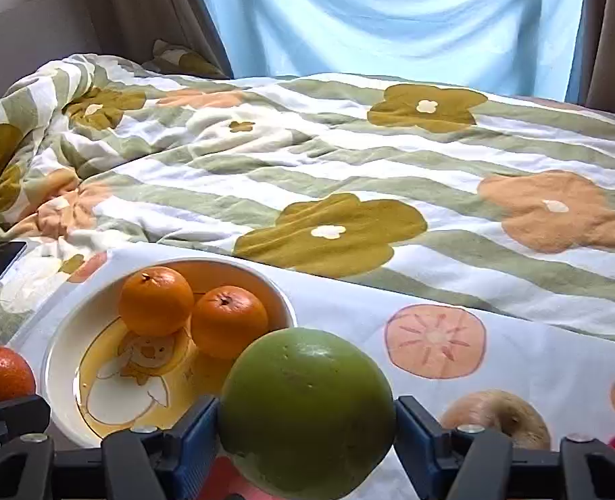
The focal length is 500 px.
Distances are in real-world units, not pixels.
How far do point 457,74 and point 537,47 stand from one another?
0.283 metres

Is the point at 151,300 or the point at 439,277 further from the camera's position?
the point at 439,277

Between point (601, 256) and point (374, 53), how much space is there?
42.87 inches

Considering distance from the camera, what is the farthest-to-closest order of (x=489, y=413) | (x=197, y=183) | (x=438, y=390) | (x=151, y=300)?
(x=197, y=183)
(x=151, y=300)
(x=438, y=390)
(x=489, y=413)

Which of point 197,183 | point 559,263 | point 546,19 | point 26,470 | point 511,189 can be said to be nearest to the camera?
point 26,470

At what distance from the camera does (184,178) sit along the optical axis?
40.42 inches

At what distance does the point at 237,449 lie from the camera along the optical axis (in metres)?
0.119

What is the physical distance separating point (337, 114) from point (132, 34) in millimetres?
995

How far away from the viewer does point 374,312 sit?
16.23 inches

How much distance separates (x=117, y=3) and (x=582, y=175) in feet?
5.252

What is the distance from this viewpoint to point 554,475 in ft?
0.266

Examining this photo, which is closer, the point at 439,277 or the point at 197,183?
the point at 439,277

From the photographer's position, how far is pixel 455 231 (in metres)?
0.778

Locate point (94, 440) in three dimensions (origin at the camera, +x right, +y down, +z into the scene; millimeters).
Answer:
(-142, 124, 296)

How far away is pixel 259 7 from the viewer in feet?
5.216

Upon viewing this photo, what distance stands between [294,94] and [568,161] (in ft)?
2.308

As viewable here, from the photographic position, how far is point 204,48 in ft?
5.525

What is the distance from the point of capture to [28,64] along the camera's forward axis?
1317 millimetres

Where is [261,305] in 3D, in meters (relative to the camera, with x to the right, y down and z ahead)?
(-0.034, 0.041, 0.374)

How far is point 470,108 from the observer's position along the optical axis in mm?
1134

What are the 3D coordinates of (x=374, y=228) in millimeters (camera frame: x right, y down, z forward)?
(107, -35, 803)

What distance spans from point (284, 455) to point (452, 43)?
158.3 centimetres

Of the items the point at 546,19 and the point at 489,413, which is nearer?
the point at 489,413
